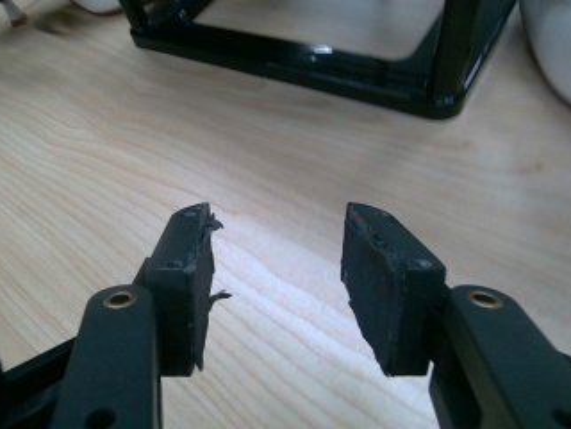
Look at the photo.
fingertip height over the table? The tips are 76 mm up.
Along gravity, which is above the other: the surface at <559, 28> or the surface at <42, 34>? It's the surface at <559, 28>.
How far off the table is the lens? It's 173 mm up.
